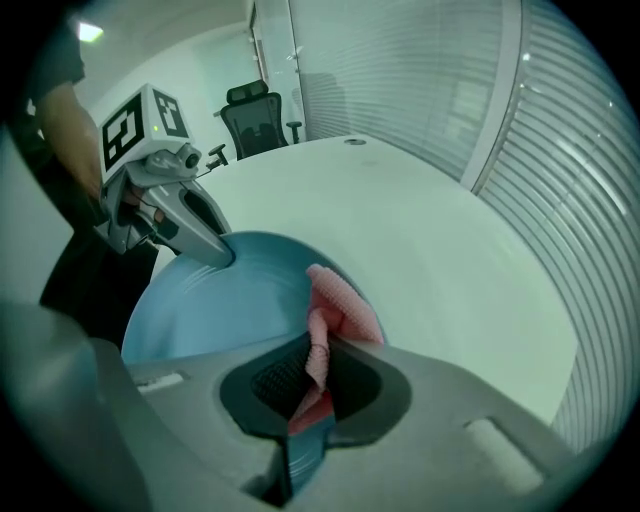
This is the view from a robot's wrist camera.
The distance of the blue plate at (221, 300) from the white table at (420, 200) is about 12.0 inches.
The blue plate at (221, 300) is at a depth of 5.3 inches.
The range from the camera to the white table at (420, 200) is 8.3 inches.
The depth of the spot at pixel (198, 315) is 5.0 inches.
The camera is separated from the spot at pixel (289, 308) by 5.0 inches.
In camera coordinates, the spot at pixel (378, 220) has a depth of 7.5 inches.
